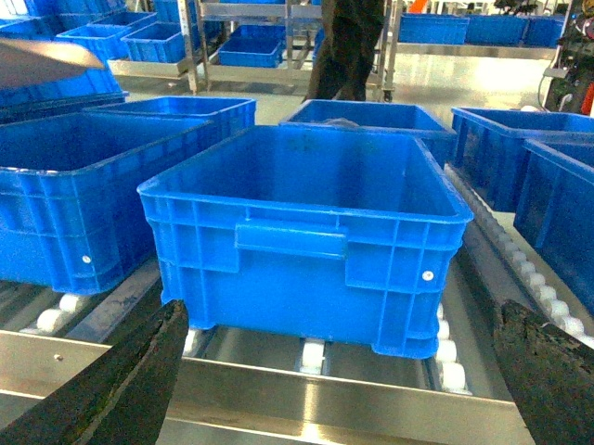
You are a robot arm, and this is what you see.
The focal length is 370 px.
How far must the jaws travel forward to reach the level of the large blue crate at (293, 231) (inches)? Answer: Approximately 8.3in.
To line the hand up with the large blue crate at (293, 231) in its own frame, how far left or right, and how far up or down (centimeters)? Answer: 1.9cm to the left / 9.7cm down.
